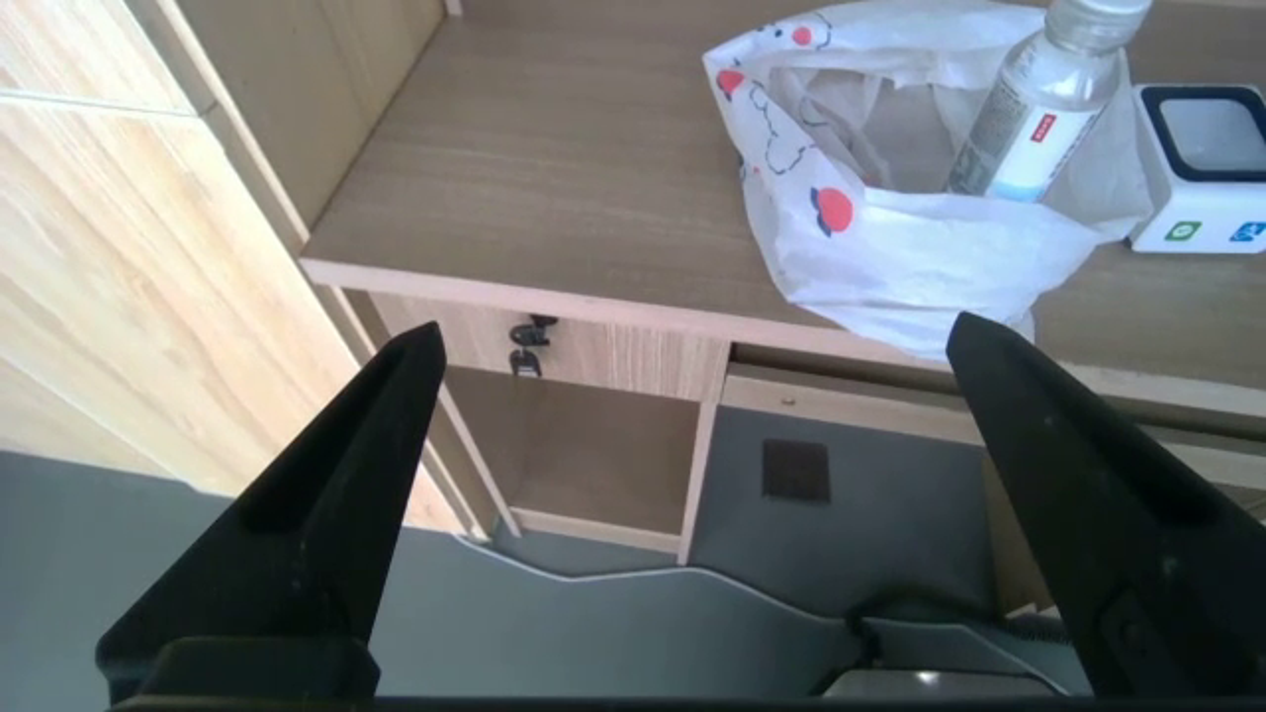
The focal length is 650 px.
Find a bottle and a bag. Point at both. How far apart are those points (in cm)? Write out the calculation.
Bottle: at (1061, 72), depth ≈ 32.3 cm
Bag: at (851, 86), depth ≈ 55.7 cm
Offset across the image ≈ 10.0 cm
Depth offset = 55.7 − 32.3 = 23.4 cm
Straight-line distance = √(offset across the image² + depth offset²) = √(10.0² + 23.4²) = 25.4 cm
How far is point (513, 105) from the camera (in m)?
0.566
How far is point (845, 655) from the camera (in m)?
1.018
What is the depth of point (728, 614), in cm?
105.1
